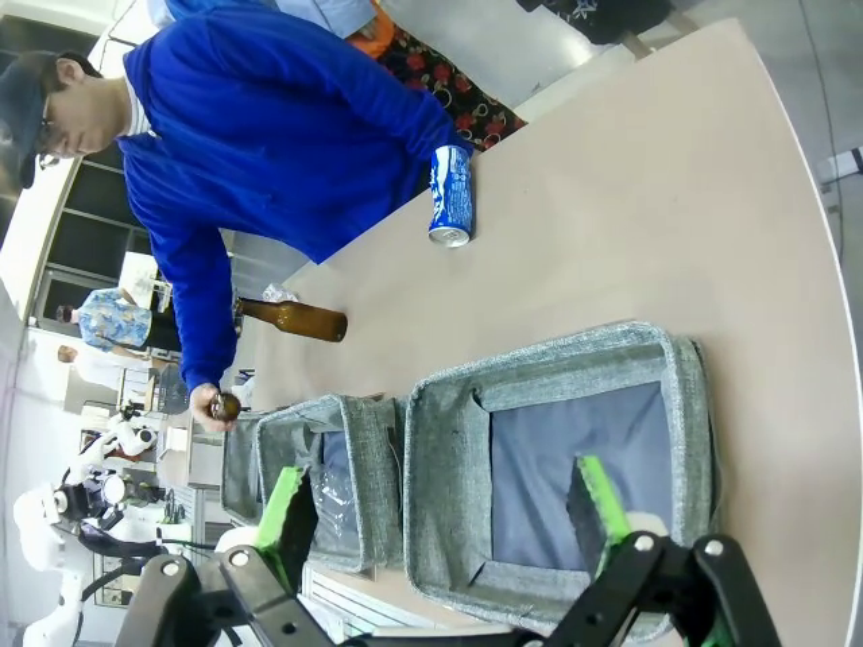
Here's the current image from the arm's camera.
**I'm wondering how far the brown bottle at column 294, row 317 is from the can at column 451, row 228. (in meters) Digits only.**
0.329

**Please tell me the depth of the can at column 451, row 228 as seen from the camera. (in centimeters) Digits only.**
58.1

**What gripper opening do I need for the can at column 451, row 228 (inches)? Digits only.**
1.9

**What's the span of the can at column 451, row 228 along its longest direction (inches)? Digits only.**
5.3

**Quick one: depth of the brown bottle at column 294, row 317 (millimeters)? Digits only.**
771

